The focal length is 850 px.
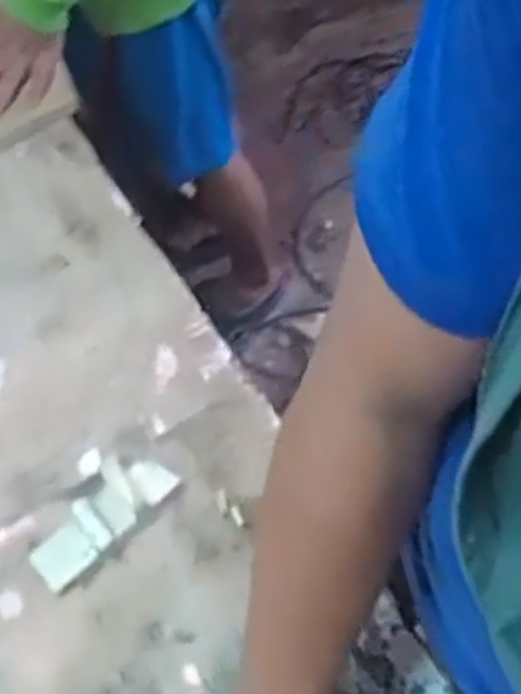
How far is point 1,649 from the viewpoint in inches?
25.41

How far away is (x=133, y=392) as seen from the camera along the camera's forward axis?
74.3 cm

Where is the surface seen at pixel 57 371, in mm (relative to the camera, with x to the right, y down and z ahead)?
(-182, 22, 750)

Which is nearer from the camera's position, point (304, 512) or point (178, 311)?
point (304, 512)

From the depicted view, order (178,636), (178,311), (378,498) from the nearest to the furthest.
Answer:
1. (378,498)
2. (178,636)
3. (178,311)

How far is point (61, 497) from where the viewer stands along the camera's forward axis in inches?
27.75

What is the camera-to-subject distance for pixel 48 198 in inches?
32.65

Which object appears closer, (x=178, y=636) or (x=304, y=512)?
(x=304, y=512)

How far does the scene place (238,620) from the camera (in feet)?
2.163

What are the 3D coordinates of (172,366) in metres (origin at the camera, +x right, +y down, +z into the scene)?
(-0.079, 0.018, 0.752)

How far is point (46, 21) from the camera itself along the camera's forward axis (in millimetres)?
848

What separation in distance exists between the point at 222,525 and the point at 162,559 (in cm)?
5.5

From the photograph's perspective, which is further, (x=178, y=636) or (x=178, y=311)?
(x=178, y=311)

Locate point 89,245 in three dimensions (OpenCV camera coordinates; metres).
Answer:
(-0.166, -0.097, 0.812)

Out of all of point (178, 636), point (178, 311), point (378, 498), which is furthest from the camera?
point (178, 311)

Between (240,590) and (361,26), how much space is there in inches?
61.66

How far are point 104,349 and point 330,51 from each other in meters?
1.353

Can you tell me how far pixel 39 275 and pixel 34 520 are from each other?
23.7 centimetres

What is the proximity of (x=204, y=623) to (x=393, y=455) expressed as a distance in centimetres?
32.0

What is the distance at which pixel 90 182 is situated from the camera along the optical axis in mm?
836

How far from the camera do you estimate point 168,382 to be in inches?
29.44

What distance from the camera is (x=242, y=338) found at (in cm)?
158.2

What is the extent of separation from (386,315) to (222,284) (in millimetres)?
1240
